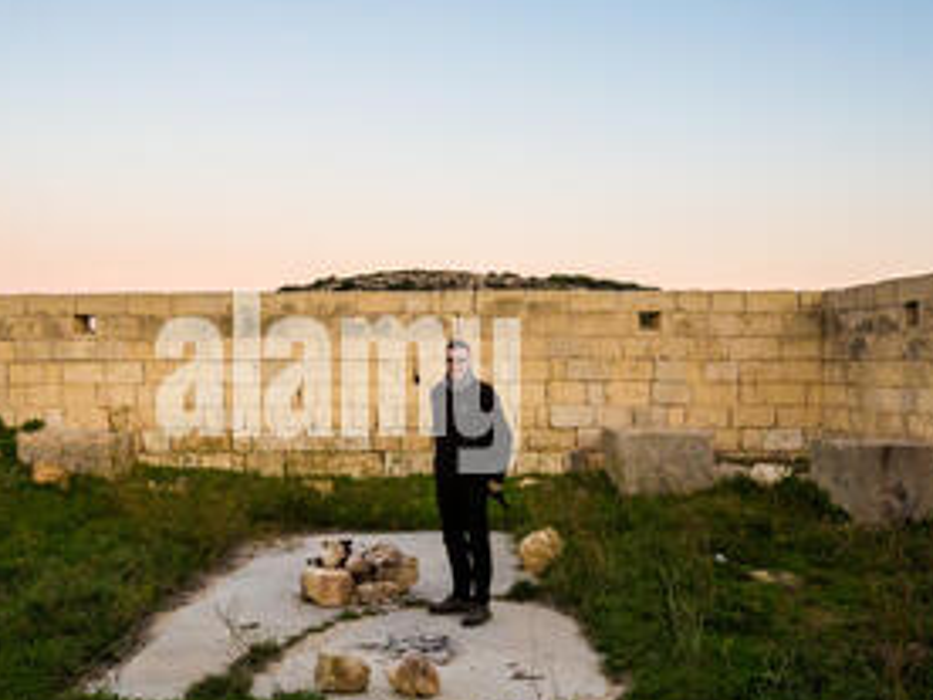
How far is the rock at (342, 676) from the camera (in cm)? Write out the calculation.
Opposite edges: (314, 674), (370, 673)
Physical size ≈ 27.4 cm
Apparent size = √((370 - 314)² + (674 - 673)²) = 56 px
Focal length ≈ 1000 px
Distance = focal length · physical size / apparent size = 1000 · 27.4 / 56 = 489.3 cm
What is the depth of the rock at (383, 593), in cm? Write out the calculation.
Opposite edges: (354, 597), (405, 593)
Physical size ≈ 34.5 cm
Apparent size = √((405 - 354)² + (597 - 593)²) = 51 px
Distance = focal length · physical size / apparent size = 1000 · 34.5 / 51 = 676.5 cm
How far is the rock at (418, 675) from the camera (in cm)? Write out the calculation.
Opposite edges: (388, 678), (440, 678)
Physical size ≈ 25.5 cm
Apparent size = 440 - 388 = 52 px
Distance = focal length · physical size / apparent size = 1000 · 25.5 / 52 = 490.4 cm
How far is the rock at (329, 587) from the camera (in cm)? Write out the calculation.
Opposite edges: (299, 585), (353, 585)
Physical size ≈ 36.5 cm
Apparent size = 353 - 299 = 54 px
Distance = focal length · physical size / apparent size = 1000 · 36.5 / 54 = 675.9 cm
